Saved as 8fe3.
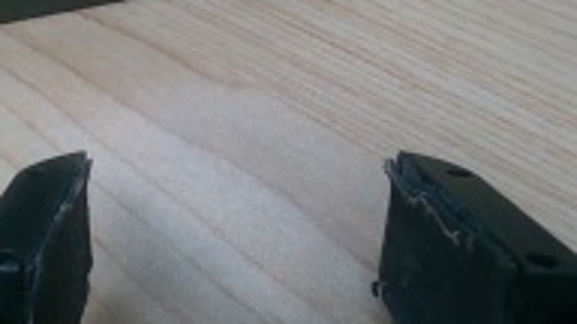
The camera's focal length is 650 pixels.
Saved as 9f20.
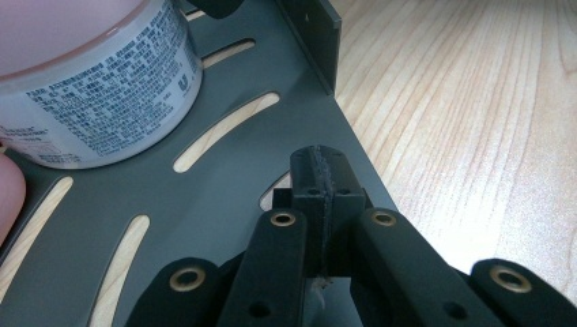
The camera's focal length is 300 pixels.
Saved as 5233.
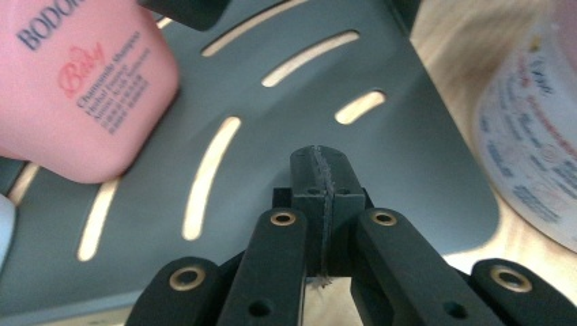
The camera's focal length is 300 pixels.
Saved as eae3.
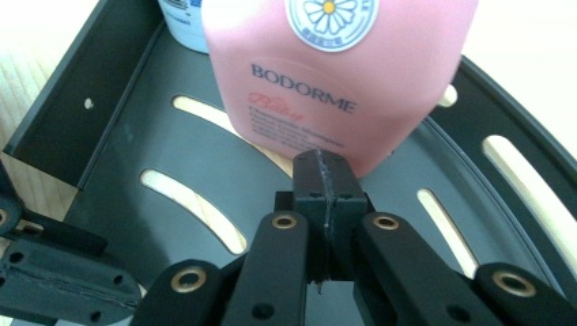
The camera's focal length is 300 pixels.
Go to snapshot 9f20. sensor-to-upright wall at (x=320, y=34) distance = 5 inches
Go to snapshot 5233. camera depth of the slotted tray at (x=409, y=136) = 5 inches
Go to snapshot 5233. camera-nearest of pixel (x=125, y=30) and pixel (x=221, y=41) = pixel (x=125, y=30)
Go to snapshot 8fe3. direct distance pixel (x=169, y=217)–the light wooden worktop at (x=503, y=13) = 3 inches
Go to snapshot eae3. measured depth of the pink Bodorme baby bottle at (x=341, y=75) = 3 inches
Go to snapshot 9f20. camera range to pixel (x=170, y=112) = 5 inches
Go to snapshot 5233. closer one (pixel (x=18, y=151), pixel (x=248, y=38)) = pixel (x=18, y=151)
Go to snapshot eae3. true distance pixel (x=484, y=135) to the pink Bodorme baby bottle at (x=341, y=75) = 3 inches
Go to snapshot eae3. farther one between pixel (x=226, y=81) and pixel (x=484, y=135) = pixel (x=484, y=135)
